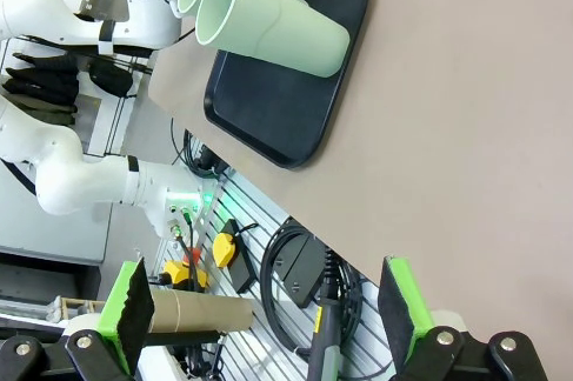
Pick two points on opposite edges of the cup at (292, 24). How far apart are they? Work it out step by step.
Actual size ≈ 16.8 cm
Edges: (201, 0), (348, 39)
Size in the image = sqrt((348 - 201)^2 + (39 - 0)^2) = 152 px
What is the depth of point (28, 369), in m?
0.08
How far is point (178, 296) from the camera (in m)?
0.70
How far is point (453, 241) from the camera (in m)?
0.32
